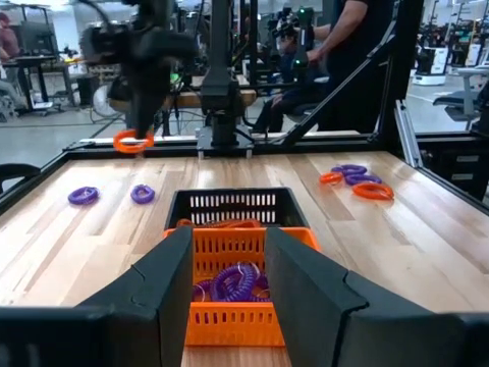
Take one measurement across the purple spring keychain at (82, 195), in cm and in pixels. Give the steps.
True span ≈ 5.2 cm
Edge pixels: (68, 195), (98, 195)
Span in pixels = 98 - 68 = 30 px
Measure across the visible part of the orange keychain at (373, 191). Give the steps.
True span ≈ 6.2 cm
Edge pixels: (354, 191), (392, 191)
Span in pixels = 392 - 354 = 38 px
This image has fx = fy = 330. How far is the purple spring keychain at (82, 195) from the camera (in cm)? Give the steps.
Depth = focal length · true span / span in pixels = 330 · 5.2 / 30 = 57.2 cm
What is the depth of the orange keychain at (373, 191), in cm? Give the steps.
Depth = focal length · true span / span in pixels = 330 · 6.2 / 38 = 53.8 cm
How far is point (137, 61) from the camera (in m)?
0.403
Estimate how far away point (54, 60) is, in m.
4.218
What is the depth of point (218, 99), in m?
0.698
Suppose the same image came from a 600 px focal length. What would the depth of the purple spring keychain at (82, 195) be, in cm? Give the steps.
Depth = focal length · true span / span in pixels = 600 · 5.2 / 30 = 104.0 cm
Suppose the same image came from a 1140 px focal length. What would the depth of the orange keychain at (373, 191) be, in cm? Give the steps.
Depth = focal length · true span / span in pixels = 1140 · 6.2 / 38 = 186.0 cm
